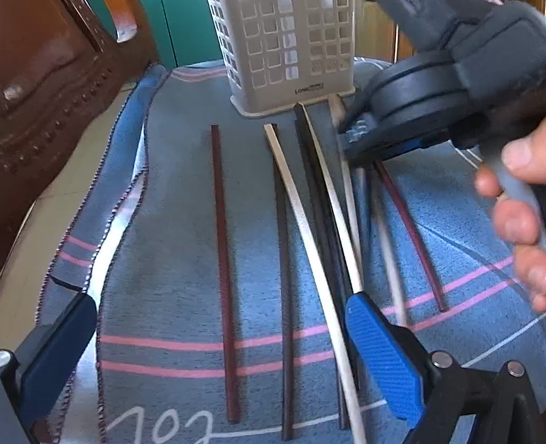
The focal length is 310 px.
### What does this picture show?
Several thin sticks in dark, reddish-brown and pale colours lie on a blue-grey cloth in front of a pale perforated basket, with gripper fingers at the bottom edge.

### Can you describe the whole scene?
A blue-grey cloth with pink stripes is spread out, and a number of thin sticks in dark, reddish-brown and cream tones lie on it. A pale perforated basket stands behind them, and a brown leathery-looking object is at the upper left. At the right, a hand is near a dark mechanical device, and gripper fingers reach in from the bottom corners.

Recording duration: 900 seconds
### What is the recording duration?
The recording duration is 900 seconds.

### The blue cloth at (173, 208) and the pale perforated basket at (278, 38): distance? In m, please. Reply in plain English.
0.176 metres

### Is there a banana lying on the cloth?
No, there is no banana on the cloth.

